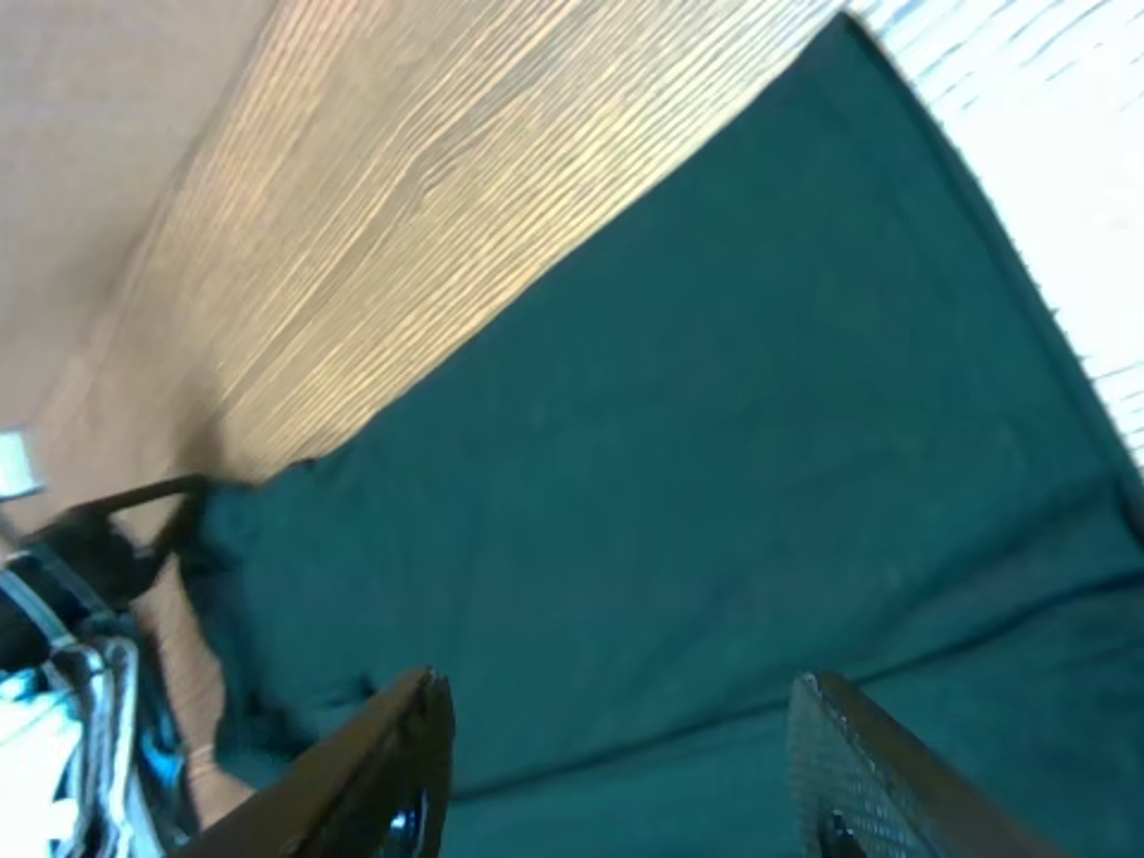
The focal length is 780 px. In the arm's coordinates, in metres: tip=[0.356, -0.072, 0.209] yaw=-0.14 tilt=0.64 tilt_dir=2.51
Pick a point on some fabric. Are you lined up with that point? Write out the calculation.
Fabric: at (754, 468)
Where the gripper would land if lowered straight down: (957, 453)
Error right in the picture ≈ -0.079 m
Error up in the picture ≈ -0.015 m
Picture right, in the arm's axes = (cos(yaw), sin(yaw)) = (cos(-0.14), sin(-0.14)) = (0.990, -0.140)
Picture up, in the arm's axes = (-sin(yaw), cos(yaw)) = (0.140, 0.990)
Move = error right * picture right + error up * picture up = -0.079 * (0.990, -0.140) + (-0.015) * (0.140, 0.990) = (-0.080, -0.004) m
Goal = tip + move = (0.356, -0.072) + (-0.080, -0.004) = (0.276, -0.076) m
Length of the move = sqrt((-0.080)^2 + (-0.004)^2) = 0.080 m
Lined up (within 0.02 m)? 0.080 >= 0.02, so no
